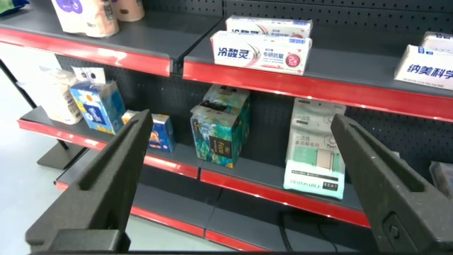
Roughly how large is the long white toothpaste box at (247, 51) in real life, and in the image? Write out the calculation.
Actual span ≈ 18.9 cm
Opposite edges: (213, 48), (307, 57)
Span in the image = √((307 - 213)² + (57 - 48)²) = 94 px
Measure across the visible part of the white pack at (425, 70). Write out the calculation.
Actual span ≈ 6.2 cm
Opposite edges: (423, 84), (429, 49)
Span in the image = √((429 - 423)² + (84 - 49)²) = 36 px
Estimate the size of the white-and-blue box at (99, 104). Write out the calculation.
Actual span ≈ 19.3 cm
Opposite edges: (91, 82), (110, 133)
Span in the image = √((110 - 91)² + (133 - 82)²) = 54 px
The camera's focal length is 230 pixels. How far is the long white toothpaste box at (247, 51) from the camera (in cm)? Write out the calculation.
Distance from the camera = focal length × actual span / span in the image = 230 × 18.9 / 94 = 46.2 cm
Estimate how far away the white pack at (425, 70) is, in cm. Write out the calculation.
Distance from the camera = focal length × actual span / span in the image = 230 × 6.2 / 36 = 39.6 cm
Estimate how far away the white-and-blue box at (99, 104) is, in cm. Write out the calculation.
Distance from the camera = focal length × actual span / span in the image = 230 × 19.3 / 54 = 82.2 cm
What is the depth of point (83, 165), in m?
1.228
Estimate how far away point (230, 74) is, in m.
0.499
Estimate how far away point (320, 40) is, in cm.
58.5
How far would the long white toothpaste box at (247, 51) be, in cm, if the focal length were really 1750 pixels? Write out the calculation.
Distance from the camera = focal length × actual span / span in the image = 1750 × 18.9 / 94 = 351.9 cm
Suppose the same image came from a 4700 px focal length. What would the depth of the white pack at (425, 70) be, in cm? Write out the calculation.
Distance from the camera = focal length × actual span / span in the image = 4700 × 6.2 / 36 = 809.4 cm
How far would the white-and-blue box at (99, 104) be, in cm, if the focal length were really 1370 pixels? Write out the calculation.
Distance from the camera = focal length × actual span / span in the image = 1370 × 19.3 / 54 = 489.6 cm
